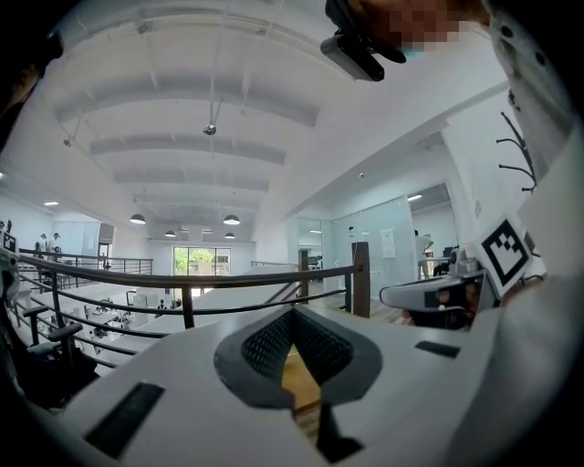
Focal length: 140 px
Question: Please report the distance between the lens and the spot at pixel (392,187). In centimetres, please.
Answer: 268.7 centimetres from the camera.

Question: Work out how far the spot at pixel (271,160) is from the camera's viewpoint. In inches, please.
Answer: Maybe 138.0 inches.

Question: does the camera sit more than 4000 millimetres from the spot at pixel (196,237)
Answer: yes

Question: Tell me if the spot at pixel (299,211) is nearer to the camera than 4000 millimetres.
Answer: yes

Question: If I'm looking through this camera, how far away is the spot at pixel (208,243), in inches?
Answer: 228.6 inches or so.

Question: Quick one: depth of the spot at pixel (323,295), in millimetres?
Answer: Its depth is about 1198 millimetres.

